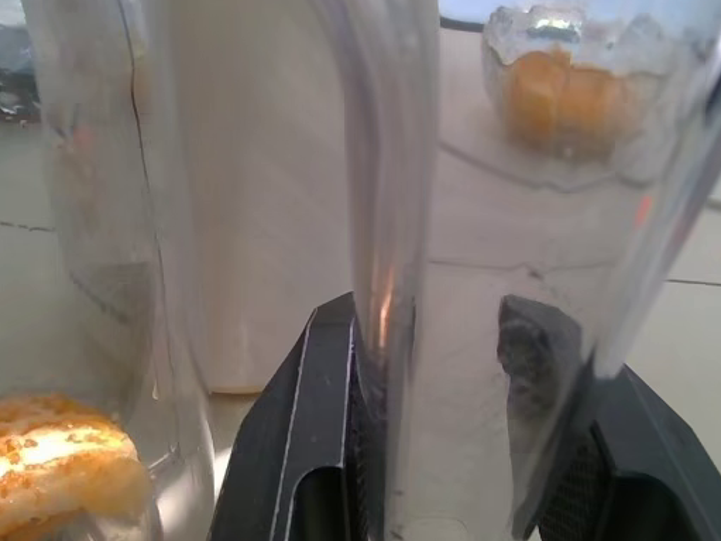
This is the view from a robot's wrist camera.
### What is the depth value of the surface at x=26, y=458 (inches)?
5 in

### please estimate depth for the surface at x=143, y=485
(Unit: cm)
14 cm

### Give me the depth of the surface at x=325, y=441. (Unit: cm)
6 cm

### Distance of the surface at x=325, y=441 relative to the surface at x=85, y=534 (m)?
0.10 m

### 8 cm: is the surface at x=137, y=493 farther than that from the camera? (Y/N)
Y

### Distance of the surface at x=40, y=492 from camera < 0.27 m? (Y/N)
Y

